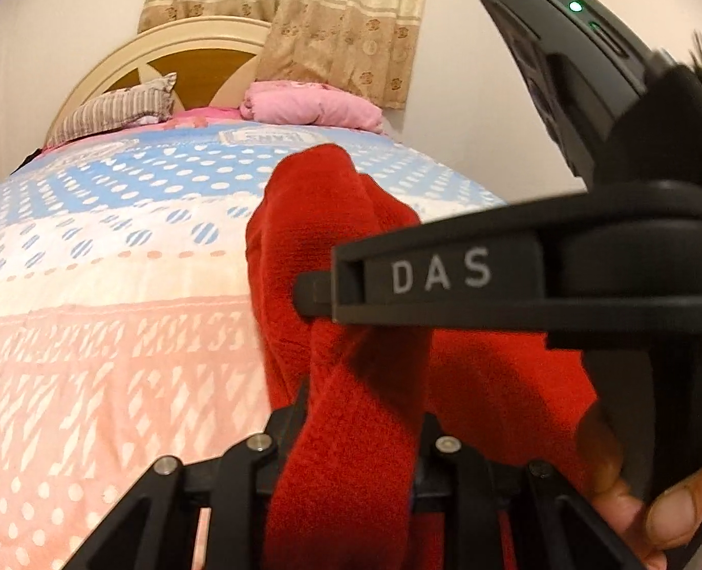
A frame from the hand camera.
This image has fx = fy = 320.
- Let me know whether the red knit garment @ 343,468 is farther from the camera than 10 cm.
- no
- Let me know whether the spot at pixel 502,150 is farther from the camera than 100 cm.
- yes
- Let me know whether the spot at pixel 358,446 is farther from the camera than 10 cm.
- no
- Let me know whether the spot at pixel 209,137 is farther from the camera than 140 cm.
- no
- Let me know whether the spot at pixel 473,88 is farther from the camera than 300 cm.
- no
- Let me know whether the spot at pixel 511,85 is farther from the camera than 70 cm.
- yes
